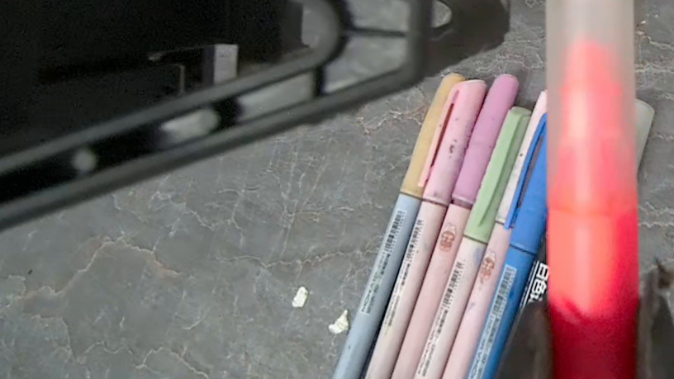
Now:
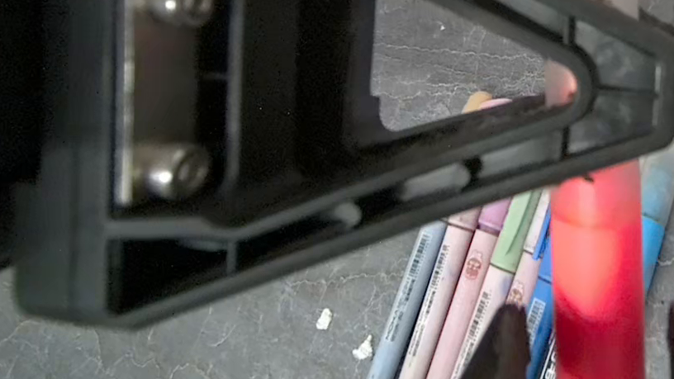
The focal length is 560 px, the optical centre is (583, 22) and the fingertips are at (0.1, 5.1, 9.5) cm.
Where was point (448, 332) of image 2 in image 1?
[423, 301]
